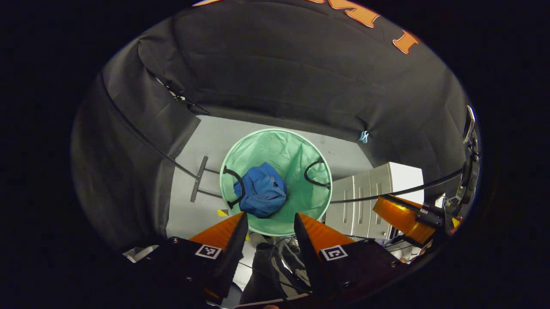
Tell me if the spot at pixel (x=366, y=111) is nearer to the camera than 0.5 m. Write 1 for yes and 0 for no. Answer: 0
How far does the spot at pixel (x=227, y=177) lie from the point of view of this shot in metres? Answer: 0.390
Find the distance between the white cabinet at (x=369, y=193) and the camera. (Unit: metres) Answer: 0.493
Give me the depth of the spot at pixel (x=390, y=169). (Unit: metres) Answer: 0.406
